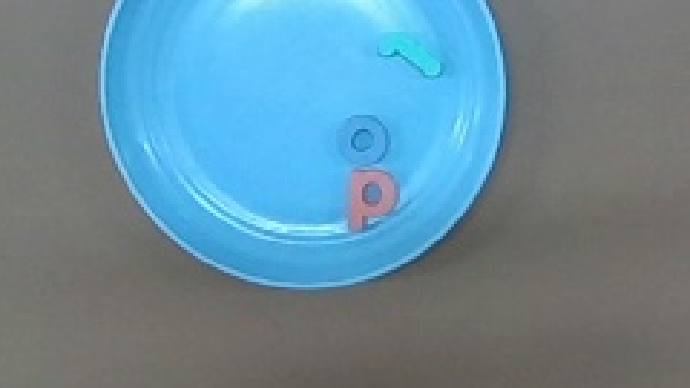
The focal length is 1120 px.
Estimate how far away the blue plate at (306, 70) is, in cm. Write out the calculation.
Real size: about 19.6 cm
Edge pixels: (102, 86), (504, 86)
Size in pixels = 504 - 102 = 402 px
Depth = focal length * real size / size in pixels = 1120 * 19.6 / 402 = 54.6 cm
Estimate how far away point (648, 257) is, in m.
0.589
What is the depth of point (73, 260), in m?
0.581
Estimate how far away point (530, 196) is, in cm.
58.2
